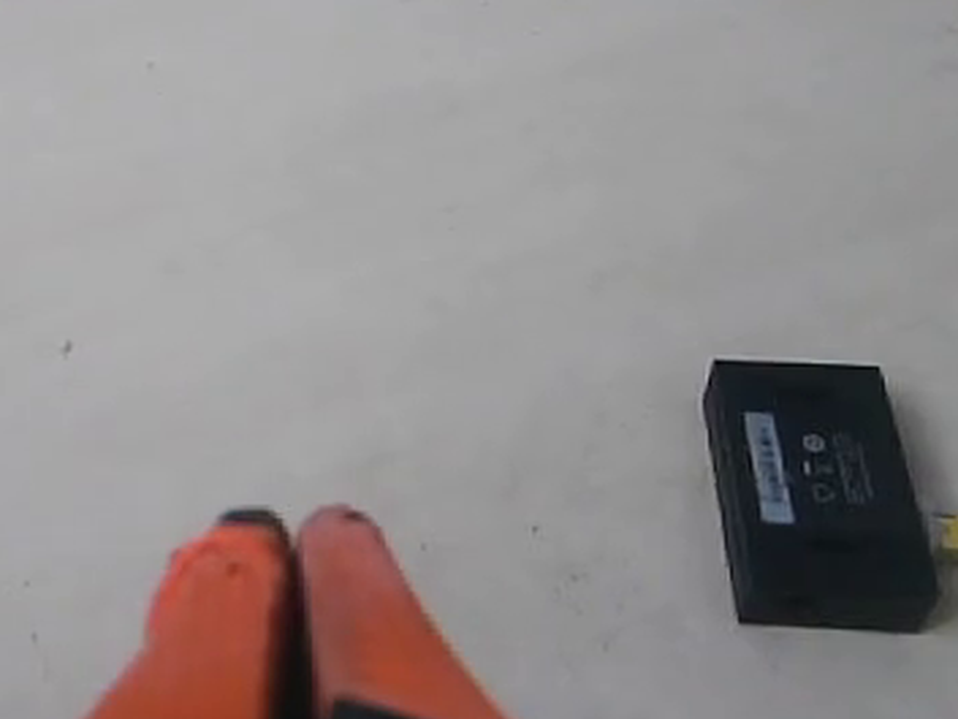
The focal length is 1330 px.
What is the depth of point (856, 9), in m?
0.60
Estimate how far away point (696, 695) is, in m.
0.39
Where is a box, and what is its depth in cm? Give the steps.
Location: (812, 487)
Opposite edges: (803, 365), (845, 627)
Size in the image = √((845 − 803)² + (627 − 365)²) = 265 px
Real size ≈ 8.4 cm
Depth = focal length × real size / size in the image = 1330 × 8.4 / 265 = 42.2 cm
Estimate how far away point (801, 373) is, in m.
0.43
